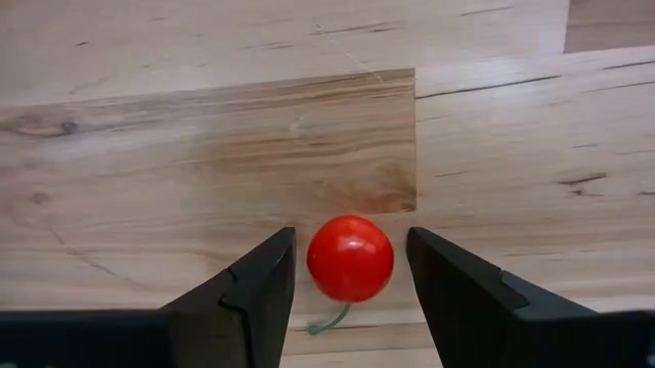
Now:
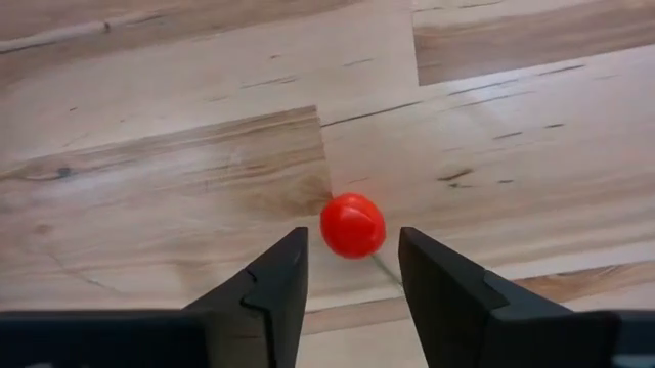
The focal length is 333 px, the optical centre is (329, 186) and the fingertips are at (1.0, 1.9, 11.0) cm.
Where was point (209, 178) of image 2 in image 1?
[256, 153]
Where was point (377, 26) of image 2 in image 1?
out of view
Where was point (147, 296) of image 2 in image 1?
[167, 290]
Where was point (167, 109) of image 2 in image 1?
[208, 55]
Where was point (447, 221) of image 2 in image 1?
[558, 236]
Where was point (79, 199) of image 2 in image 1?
[86, 165]
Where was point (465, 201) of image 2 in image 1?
[587, 214]
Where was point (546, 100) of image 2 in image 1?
out of view
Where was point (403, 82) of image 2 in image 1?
[542, 46]
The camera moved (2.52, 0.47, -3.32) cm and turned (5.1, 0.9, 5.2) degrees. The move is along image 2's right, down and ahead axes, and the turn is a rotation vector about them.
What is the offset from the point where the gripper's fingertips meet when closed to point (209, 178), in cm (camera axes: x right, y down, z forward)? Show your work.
In image 1: (256, 153)
Lens distortion: small
Without the rotation = (256, 153) rotated by (-5.1, -0.9, -5.2) degrees = (249, 190)
Disparity in x = 249 − 209 = 40 px
Pixels from centre = 249 − 329 = -80 px
Depth = (focal length × move right − pixels from centre × move ahead) ÷ disparity = (333 × 2.52 − (-80) × (-3.32)) ÷ 40 = (839.16 − 265.6) ÷ 40 = 573.56 ÷ 40 = 14.3 cm
Right of the camera = (x − centre x) × depth ÷ focal length = (209 − 329) × 14.3 ÷ 333 = -5.2 cm
Down from the camera = (y − centre y) × depth ÷ focal length = (178 − 186) × 14.3 ÷ 333 = -0.3 cm
Offset = (right, down, depth) − fingertips = (-5.2, -0.3, 14.3) − (1.0, 1.9, 11.0) = (-6.2, -2.2, 3.3) cm
Would the fingertips close on that exact spot? no
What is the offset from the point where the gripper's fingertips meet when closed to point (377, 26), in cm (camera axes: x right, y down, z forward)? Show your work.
In image 1: out of view, so can't triangulate
Depth ≈ 12.3 cm
Right of the camera = (x − centre x) × depth ÷ focal length = (377 − 329) × 12.3 ÷ 333 = 1.8 cm
Down from the camera = (y − centre y) × depth ÷ focal length = (26 − 186) × 12.3 ÷ 333 = -5.9 cm
Offset = (right, down, depth) − fingertips = (1.8, -5.9, 12.3) − (1.0, 1.9, 11.0) = (0.8, -7.8, 1.3) cm
Would the fingertips close on that exact spot? no
